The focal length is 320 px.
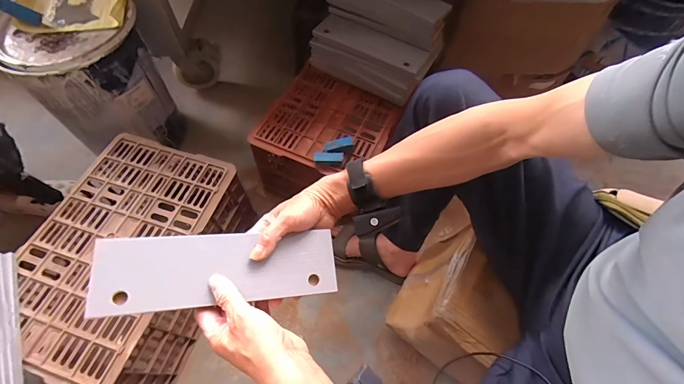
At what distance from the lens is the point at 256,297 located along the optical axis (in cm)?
37.6

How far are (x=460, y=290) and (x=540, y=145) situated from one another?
11.04 inches

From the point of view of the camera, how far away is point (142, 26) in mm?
856

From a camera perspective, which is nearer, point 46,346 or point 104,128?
point 46,346

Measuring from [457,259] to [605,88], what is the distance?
0.356 m

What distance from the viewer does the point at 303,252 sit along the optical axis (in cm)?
41.8

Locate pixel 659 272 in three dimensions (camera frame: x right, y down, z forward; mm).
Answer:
(238, 60, 243)

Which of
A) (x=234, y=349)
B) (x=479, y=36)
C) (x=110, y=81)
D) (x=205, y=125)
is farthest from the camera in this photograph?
(x=205, y=125)

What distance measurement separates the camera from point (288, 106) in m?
0.803

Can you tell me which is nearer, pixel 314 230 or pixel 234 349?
pixel 234 349

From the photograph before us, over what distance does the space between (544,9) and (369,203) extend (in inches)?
28.23

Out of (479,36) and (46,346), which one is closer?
(46,346)

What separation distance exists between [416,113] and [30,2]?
861 mm

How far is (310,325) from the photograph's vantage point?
0.760m

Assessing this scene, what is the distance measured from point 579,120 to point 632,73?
47 millimetres

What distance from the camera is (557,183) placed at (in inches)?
17.72

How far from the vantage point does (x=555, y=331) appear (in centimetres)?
41.9

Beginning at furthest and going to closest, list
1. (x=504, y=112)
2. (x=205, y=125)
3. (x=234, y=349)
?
(x=205, y=125) > (x=504, y=112) > (x=234, y=349)

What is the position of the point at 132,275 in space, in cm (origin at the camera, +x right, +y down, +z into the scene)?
(-23.0, 9.2, 35.2)

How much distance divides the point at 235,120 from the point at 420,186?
822mm

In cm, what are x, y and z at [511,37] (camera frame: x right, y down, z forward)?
(43.3, -39.4, 82.5)

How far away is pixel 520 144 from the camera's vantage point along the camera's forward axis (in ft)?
1.155

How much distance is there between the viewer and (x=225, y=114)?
107.7 centimetres
